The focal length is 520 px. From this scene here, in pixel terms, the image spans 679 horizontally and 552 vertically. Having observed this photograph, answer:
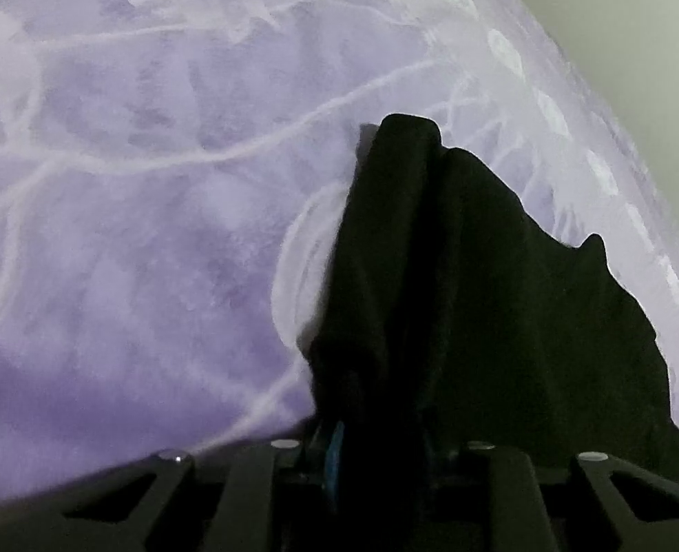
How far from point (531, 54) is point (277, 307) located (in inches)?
25.09

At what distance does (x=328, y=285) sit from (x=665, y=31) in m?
1.47

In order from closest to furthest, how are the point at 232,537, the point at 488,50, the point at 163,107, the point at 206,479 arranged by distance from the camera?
the point at 232,537 < the point at 206,479 < the point at 163,107 < the point at 488,50

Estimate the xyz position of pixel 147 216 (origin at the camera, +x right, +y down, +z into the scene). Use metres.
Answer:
(-0.050, -0.016, 0.127)

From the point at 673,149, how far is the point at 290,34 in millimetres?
1485

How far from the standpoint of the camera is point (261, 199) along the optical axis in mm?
158

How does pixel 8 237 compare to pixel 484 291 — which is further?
pixel 484 291

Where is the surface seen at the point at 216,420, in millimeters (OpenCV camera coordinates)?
(-29, 33, 112)

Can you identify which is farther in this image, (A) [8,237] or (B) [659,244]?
(B) [659,244]

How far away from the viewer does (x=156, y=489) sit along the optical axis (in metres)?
0.08

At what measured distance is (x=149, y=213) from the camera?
12.7cm

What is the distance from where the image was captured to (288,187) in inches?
6.64

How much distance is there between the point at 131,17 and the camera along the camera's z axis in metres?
0.15

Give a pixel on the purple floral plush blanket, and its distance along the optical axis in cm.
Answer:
(94, 140), 12.5 cm

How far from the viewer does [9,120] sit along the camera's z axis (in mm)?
108

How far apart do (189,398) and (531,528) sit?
78mm

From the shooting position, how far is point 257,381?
12.4 centimetres

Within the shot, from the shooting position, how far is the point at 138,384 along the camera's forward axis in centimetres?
10.4
